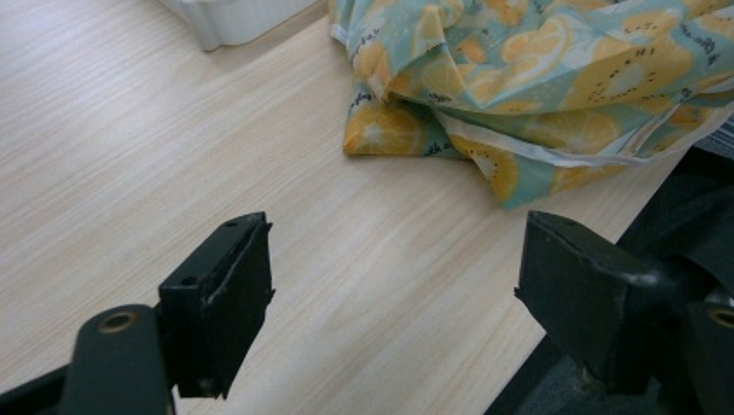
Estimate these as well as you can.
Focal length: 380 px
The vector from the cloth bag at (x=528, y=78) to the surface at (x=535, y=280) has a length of 7.8 centimetres.
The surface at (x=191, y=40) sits 26.3 centimetres from the camera.
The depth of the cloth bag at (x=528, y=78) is 13.2 centimetres.
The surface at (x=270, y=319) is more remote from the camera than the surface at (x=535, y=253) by 7.0 centimetres.
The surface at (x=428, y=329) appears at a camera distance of 15.8 centimetres.
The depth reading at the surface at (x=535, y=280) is 9.1 centimetres.
